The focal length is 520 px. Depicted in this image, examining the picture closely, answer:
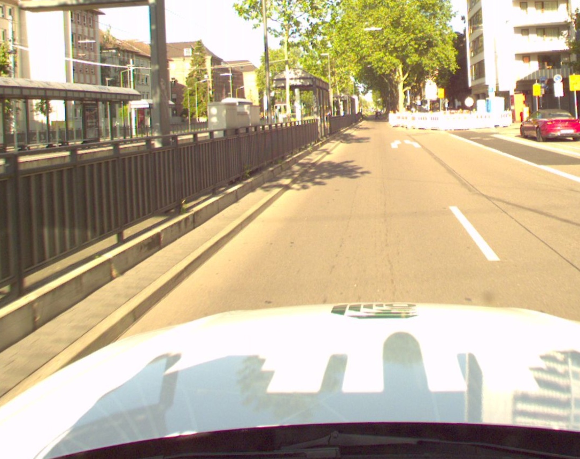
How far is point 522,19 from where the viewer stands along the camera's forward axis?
45.5 m

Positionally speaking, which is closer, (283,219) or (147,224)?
(147,224)

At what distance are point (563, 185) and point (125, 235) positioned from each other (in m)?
7.90

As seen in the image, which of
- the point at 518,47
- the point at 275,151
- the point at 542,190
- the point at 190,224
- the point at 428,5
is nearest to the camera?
the point at 190,224

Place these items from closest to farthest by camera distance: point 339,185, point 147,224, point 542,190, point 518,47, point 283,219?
point 147,224 → point 283,219 → point 542,190 → point 339,185 → point 518,47

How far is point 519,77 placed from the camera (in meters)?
47.0

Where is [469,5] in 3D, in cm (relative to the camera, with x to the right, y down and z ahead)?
(2121, -2573, 5552)

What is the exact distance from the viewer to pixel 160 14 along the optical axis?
6455mm

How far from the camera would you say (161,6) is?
640 cm

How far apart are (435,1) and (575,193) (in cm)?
5264

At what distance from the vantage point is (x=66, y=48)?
68837 millimetres

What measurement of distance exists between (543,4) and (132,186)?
5356 centimetres

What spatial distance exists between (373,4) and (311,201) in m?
57.4

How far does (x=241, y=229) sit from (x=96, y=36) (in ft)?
257

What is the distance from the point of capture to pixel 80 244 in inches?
184

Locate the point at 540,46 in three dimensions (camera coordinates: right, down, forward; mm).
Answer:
(24578, -17172, 45594)

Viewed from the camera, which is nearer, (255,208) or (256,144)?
(255,208)

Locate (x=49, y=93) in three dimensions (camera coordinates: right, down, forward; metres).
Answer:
(-9.56, -5.49, 21.93)

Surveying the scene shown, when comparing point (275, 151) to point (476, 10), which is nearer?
point (275, 151)

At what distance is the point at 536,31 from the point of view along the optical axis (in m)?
47.0

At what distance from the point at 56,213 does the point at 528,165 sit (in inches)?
461

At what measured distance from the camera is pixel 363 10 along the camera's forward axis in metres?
60.5

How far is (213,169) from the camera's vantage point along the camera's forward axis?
315 inches
